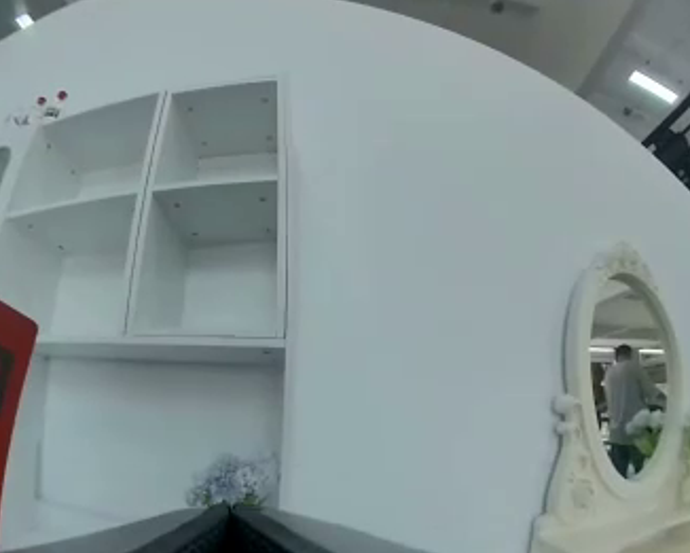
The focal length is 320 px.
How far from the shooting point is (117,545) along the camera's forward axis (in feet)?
0.154

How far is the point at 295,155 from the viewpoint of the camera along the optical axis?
0.924 meters

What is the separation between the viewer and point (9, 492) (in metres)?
0.371

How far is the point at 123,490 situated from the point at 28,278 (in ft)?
2.035

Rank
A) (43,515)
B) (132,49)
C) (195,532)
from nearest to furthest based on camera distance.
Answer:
(195,532), (43,515), (132,49)

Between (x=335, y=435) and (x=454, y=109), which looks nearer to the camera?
(x=335, y=435)

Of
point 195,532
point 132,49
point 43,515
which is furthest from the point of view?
point 132,49

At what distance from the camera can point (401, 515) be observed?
0.615 metres

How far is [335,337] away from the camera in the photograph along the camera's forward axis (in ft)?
2.441

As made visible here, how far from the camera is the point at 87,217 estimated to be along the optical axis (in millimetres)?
593

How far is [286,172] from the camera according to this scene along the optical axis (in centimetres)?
61.1

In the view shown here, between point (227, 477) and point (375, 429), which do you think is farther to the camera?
point (375, 429)

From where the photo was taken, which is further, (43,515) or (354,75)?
(354,75)

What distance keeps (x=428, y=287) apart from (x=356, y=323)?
20.9 cm

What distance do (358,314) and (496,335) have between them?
357mm

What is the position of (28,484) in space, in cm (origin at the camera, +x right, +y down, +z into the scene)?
(-78.5, 52.2, 43.8)

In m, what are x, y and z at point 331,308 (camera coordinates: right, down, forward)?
(-0.031, 0.074, 0.769)

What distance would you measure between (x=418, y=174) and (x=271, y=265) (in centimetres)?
50.3

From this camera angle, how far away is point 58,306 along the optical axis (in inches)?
26.16

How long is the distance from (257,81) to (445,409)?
2.870 ft

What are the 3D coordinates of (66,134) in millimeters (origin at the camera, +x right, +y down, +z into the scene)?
(-748, -462, 681)

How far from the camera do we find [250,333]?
1.590 ft

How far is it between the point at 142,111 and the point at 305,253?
22.76 inches
